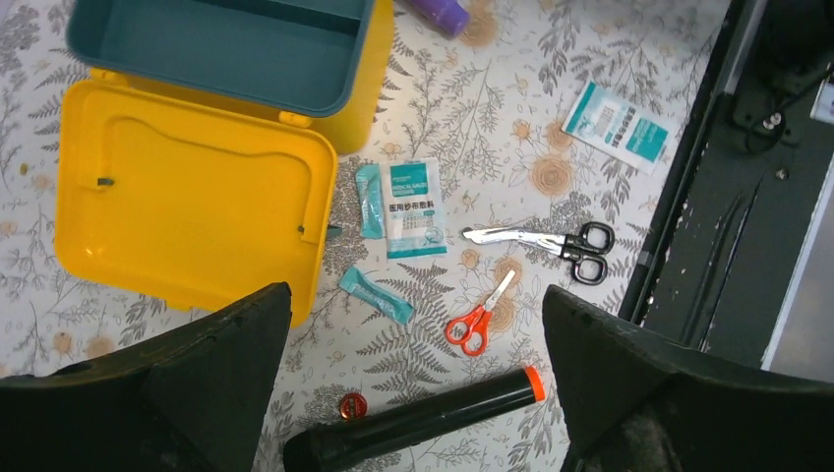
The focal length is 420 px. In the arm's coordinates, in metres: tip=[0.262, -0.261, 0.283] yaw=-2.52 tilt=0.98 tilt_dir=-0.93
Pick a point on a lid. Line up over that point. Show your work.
Lid: at (195, 182)
Going straight down, the gripper lands at: (424, 288)
Offset right in the picture ≈ -0.186 m
Offset up in the picture ≈ 0.086 m
Picture right, in the arm's axes = (cos(yaw), sin(yaw)) = (cos(-2.52), sin(-2.52)) = (-0.813, -0.582)
Picture up, in the arm's axes = (-sin(yaw), cos(yaw)) = (0.582, -0.813)
Move = offset right × picture right + offset up × picture up = -0.186 × (-0.813, -0.582) + 0.086 × (0.582, -0.813) = (0.201, 0.038) m
New position = tip + move = (0.262, -0.261) + (0.201, 0.038) = (0.463, -0.223) m
Length of the move = √(0.201² + 0.038²) = 0.205 m
Lined up already (within 0.02 m)? 0.205 ≥ 0.02, so no
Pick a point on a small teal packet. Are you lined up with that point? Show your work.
Small teal packet: at (354, 284)
Going straight down, the gripper lands at: (424, 288)
Offset right in the picture ≈ -0.068 m
Offset up in the picture ≈ 0.003 m
Picture right, in the arm's axes = (cos(yaw), sin(yaw)) = (cos(-2.52), sin(-2.52)) = (-0.813, -0.582)
Picture up, in the arm's axes = (-sin(yaw), cos(yaw)) = (0.582, -0.813)
Move = offset right × picture right + offset up × picture up = -0.068 × (-0.813, -0.582) + 0.003 × (0.582, -0.813) = (0.057, 0.037) m
New position = tip + move = (0.262, -0.261) + (0.057, 0.037) = (0.319, -0.224) m
Length of the move = √(0.057² + 0.037²) = 0.068 m
Lined up (within 0.02 m)? 0.068 ≥ 0.02, so no
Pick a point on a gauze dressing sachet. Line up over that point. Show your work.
Gauze dressing sachet: at (415, 213)
Going straight down, the gripper lands at: (424, 288)
Offset right in the picture ≈ -0.008 m
Offset up in the picture ≈ 0.073 m
Picture right, in the arm's axes = (cos(yaw), sin(yaw)) = (cos(-2.52), sin(-2.52)) = (-0.813, -0.582)
Picture up, in the arm's axes = (-sin(yaw), cos(yaw)) = (0.582, -0.813)
Move = offset right × picture right + offset up × picture up = -0.008 × (-0.813, -0.582) + 0.073 × (0.582, -0.813) = (0.049, -0.055) m
New position = tip + move = (0.262, -0.261) + (0.049, -0.055) = (0.311, -0.316) m
Length of the move = √(0.049² + (-0.055)²) = 0.074 m
Lined up already (within 0.02 m)? 0.074 ≥ 0.02, so no
